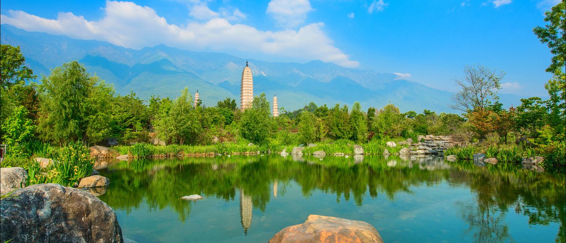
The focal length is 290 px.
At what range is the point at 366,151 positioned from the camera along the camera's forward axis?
98.3 feet

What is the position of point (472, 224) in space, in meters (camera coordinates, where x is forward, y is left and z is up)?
(6.79, -4.43, -2.41)

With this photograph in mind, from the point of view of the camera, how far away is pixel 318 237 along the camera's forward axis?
4.57 metres

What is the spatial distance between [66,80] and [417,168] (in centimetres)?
2423

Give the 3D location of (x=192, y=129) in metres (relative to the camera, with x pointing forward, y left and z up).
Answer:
(28.83, 8.94, -0.81)

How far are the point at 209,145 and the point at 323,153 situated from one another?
38.6ft

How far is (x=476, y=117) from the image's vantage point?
75.4 ft

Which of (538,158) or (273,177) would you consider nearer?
(273,177)

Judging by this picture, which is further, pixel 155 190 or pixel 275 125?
pixel 275 125

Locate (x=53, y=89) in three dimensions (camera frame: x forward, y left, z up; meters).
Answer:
(20.86, 16.41, 2.26)

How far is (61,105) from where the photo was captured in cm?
2069

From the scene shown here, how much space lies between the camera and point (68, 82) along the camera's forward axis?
2056 centimetres

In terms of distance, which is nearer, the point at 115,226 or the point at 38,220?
the point at 38,220

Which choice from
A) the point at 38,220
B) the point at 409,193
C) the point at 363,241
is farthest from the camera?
the point at 409,193

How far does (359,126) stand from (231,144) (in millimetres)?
13889

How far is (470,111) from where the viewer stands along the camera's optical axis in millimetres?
27359

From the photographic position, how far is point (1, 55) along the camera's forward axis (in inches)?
882

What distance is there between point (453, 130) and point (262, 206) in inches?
1247

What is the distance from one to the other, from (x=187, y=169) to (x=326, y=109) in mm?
33456

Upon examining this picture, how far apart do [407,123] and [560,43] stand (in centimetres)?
1874

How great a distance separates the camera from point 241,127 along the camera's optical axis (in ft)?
106

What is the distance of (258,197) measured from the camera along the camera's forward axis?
31.9ft

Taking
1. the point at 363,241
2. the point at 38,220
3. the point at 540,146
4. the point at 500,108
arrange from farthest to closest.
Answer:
1. the point at 500,108
2. the point at 540,146
3. the point at 363,241
4. the point at 38,220
